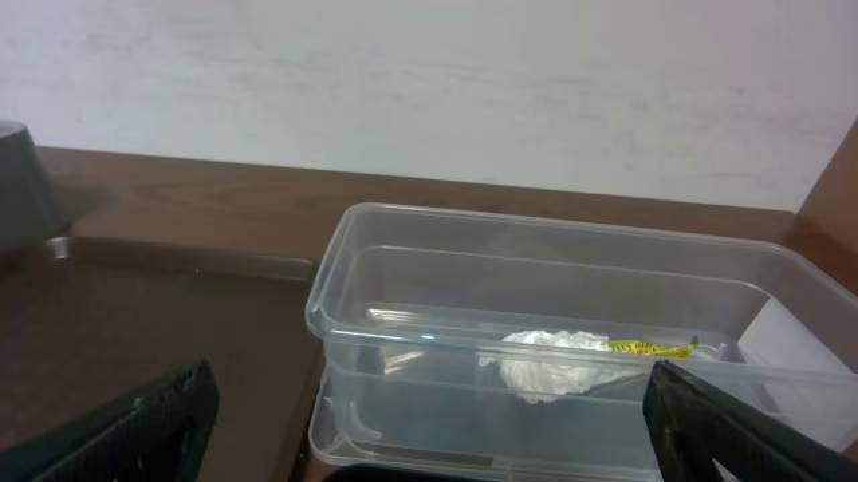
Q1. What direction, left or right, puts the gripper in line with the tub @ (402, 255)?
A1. Left.

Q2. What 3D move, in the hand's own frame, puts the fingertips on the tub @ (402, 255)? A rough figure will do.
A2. Left 1 inch, down 3 inches, forward 9 inches.

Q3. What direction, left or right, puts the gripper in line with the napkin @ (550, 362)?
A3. Right.

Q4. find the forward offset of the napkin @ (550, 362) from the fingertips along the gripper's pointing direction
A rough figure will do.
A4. Around 3 inches.

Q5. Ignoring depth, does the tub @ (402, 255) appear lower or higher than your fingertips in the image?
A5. In the image, the tub @ (402, 255) appears higher than the fingertips.

